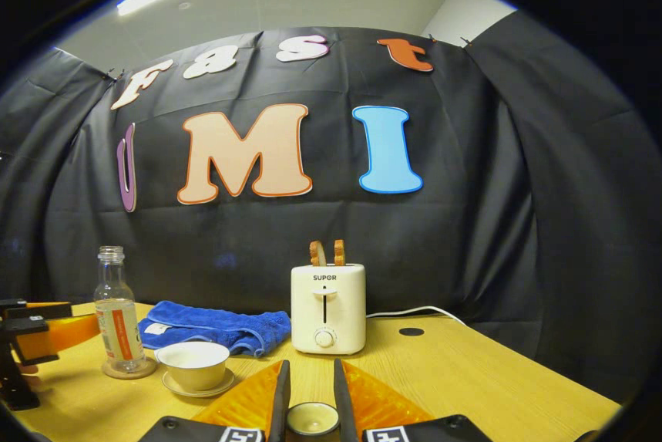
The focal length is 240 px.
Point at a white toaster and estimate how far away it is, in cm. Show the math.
Position in the image: (330, 285)
Endpoints: (290, 309), (364, 309)
Size in pixels = 364 − 290 = 74 px
Real size ≈ 12.5 cm
Distance from the camera = focal length × real size ÷ size in pixels = 240 × 12.5 ÷ 74 = 40.5 cm
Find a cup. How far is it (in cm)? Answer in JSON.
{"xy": [193, 359], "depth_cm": 25.5}
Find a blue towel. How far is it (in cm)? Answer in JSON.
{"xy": [247, 333], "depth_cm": 41.1}
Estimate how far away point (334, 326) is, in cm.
38.2
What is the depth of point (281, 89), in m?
0.593
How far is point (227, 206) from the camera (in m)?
0.619
